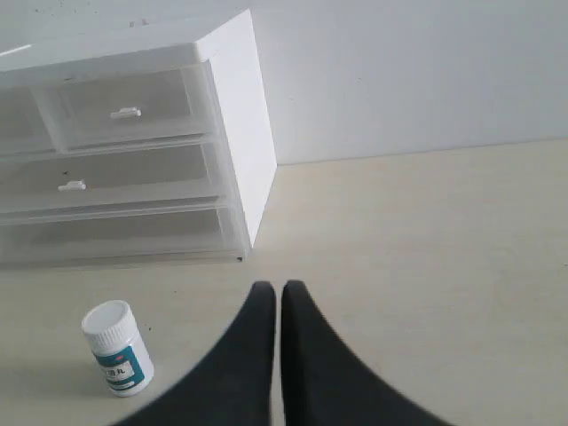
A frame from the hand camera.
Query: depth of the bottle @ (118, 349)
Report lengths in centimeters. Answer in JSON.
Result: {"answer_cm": 33.2}
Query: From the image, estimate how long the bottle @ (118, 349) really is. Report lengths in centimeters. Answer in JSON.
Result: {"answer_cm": 7.7}
